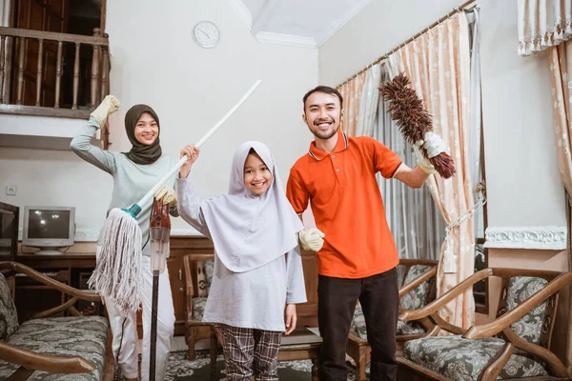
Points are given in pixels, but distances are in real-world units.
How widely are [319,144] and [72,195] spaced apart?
10.4ft

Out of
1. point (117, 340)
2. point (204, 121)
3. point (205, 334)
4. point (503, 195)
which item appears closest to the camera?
point (117, 340)

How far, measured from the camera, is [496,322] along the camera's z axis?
69.0 inches

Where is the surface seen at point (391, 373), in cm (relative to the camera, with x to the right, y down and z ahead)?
(40, 70, 177)

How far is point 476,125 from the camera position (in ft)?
9.40

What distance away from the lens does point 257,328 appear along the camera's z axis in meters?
1.64

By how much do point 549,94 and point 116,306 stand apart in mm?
2250

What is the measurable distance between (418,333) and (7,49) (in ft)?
11.9

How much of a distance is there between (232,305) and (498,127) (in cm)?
184

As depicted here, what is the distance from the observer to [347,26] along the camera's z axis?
4.55 meters

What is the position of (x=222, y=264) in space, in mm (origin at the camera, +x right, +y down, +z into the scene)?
(-235, 274, 1720)

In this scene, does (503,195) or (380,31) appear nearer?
(503,195)

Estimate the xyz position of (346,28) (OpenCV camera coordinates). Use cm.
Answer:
(60, -160, 457)

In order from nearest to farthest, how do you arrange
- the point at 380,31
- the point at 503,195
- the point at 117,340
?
1. the point at 117,340
2. the point at 503,195
3. the point at 380,31

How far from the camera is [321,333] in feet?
5.95

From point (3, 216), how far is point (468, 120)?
280cm

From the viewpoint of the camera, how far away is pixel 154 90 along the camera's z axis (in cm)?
462

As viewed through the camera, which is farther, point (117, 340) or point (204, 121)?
point (204, 121)

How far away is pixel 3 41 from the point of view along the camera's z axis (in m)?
3.61

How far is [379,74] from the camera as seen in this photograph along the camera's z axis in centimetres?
385

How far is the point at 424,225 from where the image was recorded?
3.40 metres

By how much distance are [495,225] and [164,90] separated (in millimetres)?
3372

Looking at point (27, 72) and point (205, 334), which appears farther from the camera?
point (27, 72)
